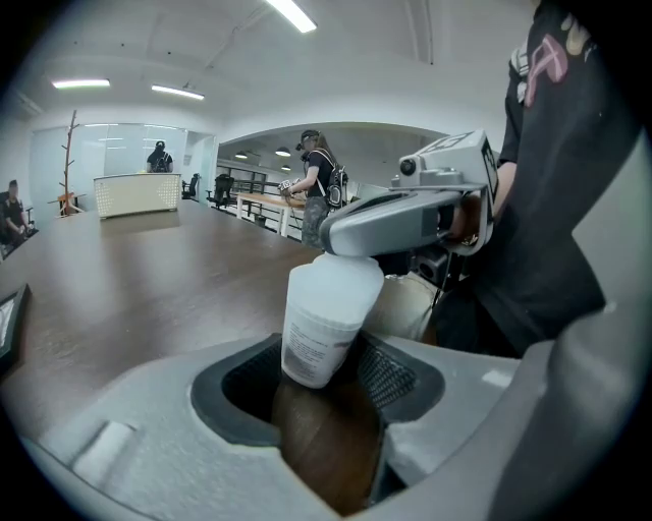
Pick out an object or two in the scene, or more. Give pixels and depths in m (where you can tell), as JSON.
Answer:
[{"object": "white lid", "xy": [342, 269]}, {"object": "white cotton swab container", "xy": [323, 321], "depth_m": 0.083}]

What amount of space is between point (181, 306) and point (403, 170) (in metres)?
0.268

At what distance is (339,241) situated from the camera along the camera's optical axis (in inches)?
3.73

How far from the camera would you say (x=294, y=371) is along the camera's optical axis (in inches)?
4.07

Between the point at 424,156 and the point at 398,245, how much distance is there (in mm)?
110

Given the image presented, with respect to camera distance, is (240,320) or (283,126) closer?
(240,320)

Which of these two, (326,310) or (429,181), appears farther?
(429,181)

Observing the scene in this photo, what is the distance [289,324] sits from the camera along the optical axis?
0.315 ft

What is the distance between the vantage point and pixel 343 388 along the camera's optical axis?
0.313 ft

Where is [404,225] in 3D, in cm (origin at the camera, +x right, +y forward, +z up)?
(5.1, 8.8, 2.0)

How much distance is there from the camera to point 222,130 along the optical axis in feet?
10.935

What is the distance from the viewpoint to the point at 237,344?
0.079 m

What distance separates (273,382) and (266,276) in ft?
0.480

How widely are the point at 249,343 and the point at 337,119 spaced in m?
2.985

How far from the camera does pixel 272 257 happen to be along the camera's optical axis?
272 millimetres

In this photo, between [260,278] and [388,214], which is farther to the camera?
[260,278]

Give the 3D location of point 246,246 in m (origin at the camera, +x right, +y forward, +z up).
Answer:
(-0.154, 0.293, 0.022)

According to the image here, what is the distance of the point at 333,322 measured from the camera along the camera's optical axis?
0.083 m
